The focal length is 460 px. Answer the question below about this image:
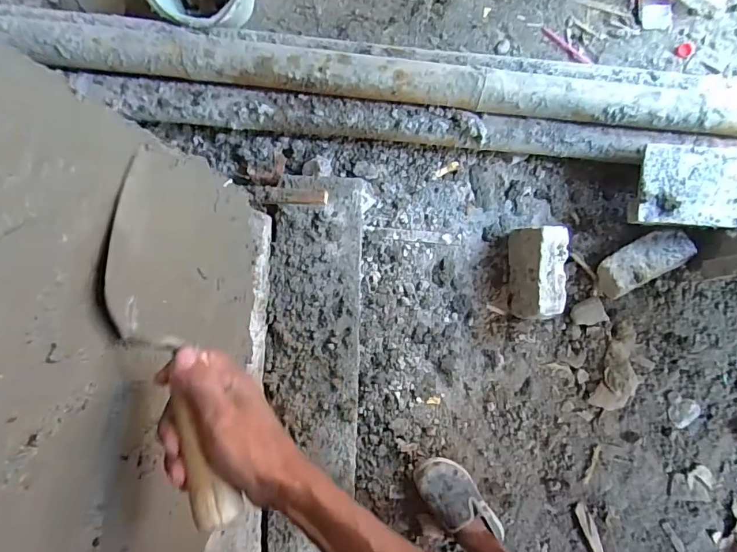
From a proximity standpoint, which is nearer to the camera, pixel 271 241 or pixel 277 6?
pixel 271 241

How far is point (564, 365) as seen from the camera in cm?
107.0

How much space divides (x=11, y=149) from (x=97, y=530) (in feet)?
0.927

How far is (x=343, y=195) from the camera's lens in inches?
38.55

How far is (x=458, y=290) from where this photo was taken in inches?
41.28

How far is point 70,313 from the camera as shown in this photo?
32.1 cm

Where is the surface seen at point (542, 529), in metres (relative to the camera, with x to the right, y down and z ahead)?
(0.418, 0.603, 1.096)

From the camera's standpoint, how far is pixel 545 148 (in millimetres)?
946

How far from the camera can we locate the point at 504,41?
1058 millimetres

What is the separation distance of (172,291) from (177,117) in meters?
0.637

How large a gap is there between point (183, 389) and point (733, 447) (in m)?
1.330

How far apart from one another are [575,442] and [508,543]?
28.2 centimetres

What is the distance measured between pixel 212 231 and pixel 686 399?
1.129 metres

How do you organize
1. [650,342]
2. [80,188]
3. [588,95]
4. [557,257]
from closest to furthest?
[80,188] → [588,95] → [557,257] → [650,342]

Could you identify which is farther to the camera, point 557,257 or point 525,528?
point 525,528

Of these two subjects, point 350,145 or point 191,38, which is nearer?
point 191,38

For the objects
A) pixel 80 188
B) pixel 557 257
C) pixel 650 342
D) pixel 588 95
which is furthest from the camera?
pixel 650 342

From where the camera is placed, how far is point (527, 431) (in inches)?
42.13

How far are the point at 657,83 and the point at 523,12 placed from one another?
362mm

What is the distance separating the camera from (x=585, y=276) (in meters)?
1.038

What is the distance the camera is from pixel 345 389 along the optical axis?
100.7 centimetres

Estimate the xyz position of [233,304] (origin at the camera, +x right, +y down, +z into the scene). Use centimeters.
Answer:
(-19.1, 3.9, 67.2)

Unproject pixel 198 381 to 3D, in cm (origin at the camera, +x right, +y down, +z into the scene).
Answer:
(-12.1, 7.5, 34.4)
